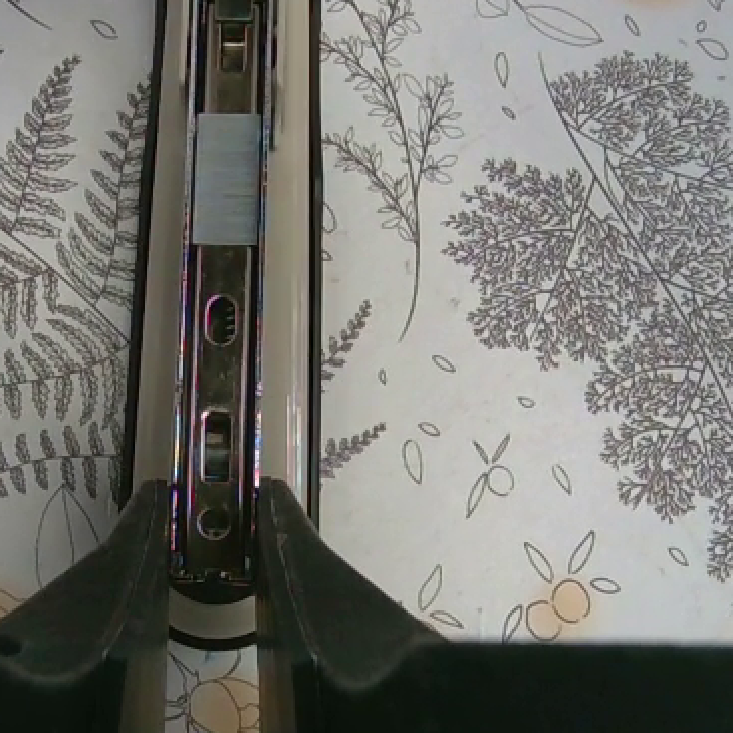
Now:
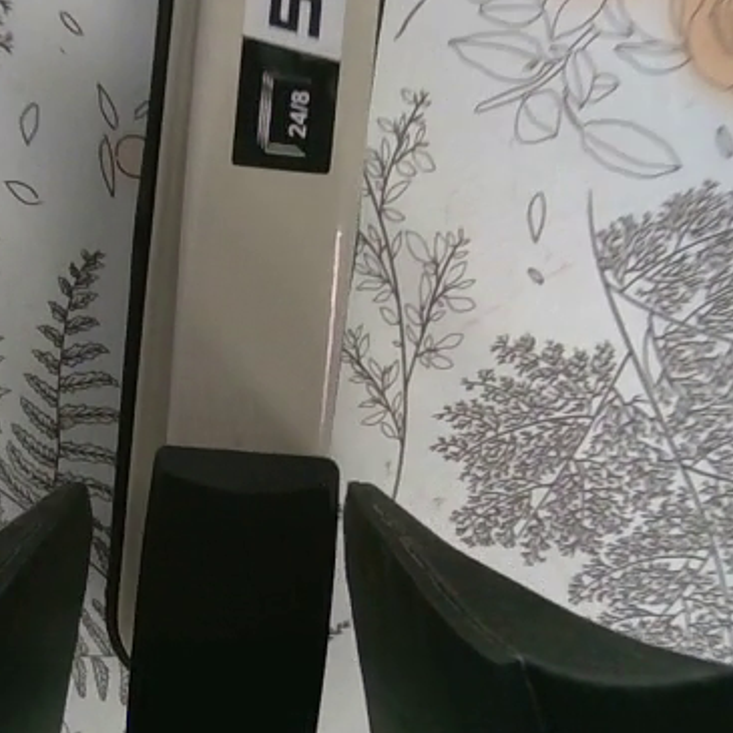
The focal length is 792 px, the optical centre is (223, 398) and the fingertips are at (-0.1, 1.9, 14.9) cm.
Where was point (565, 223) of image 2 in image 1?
[524, 75]
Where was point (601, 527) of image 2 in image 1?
[603, 334]
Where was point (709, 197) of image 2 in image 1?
[630, 63]
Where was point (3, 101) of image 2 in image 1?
out of view
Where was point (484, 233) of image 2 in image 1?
[464, 79]
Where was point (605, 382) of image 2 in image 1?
[580, 201]
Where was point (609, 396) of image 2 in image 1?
[585, 213]
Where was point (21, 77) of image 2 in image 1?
out of view
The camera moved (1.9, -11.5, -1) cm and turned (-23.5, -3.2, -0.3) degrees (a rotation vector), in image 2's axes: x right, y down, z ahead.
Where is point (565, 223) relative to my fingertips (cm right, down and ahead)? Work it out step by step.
In image 1: (524, 75)
Lens distortion: small
Corrected for the turn = (524, 75) rotated by (23.5, 3.2, 0.3) degrees = (690, -430)
Parallax in y = -430 − 223 = -653 px
Pixels from centre = -430 − 398 = -828 px
Depth = (focal length × move down − pixels from centre × move ahead) ÷ parallax = (792 × (-11.5) − (-828) × (-1)) ÷ (-653) = (-9108 − 828) ÷ (-653) = -9936 ÷ (-653) = 15.2 cm
Right of the camera = (x − centre x) × depth ÷ focal length = (565 − 223) × 15.2 ÷ 792 = 6.6 cm
Down from the camera = (y − centre y) × depth ÷ focal length = (223 − 398) × 15.2 ÷ 792 = -3.4 cm
From the fingertips = (right, down, depth) − fingertips = (6.6, -3.4, 15.2) − (-0.1, 1.9, 14.9) = (6.7, -5.3, 0.3) cm
Would closing now pinch that exact spot? no
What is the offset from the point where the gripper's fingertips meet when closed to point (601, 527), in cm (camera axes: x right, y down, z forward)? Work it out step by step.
In image 1: (603, 334)
Lens distortion: small
Corrected for the turn = (603, 334) rotated by (23.5, 3.2, 0.3) degrees = (716, -31)
Parallax in y = -31 − 527 = -558 px
Pixels from centre = -31 − 398 = -429 px
Depth = (focal length × move down − pixels from centre × move ahead) ÷ parallax = (792 × (-11.5) − (-429) × (-1)) ÷ (-558) = (-9108 − 429) ÷ (-558) = -9537 ÷ (-558) = 17.1 cm
Right of the camera = (x − centre x) × depth ÷ focal length = (601 − 223) × 17.1 ÷ 792 = 8.2 cm
Down from the camera = (y − centre y) × depth ÷ focal length = (527 − 398) × 17.1 ÷ 792 = 2.8 cm
From the fingertips = (right, down, depth) − fingertips = (8.2, 2.8, 17.1) − (-0.1, 1.9, 14.9) = (8.3, 0.9, 2.2) cm
Would closing now pinch that exact spot? no
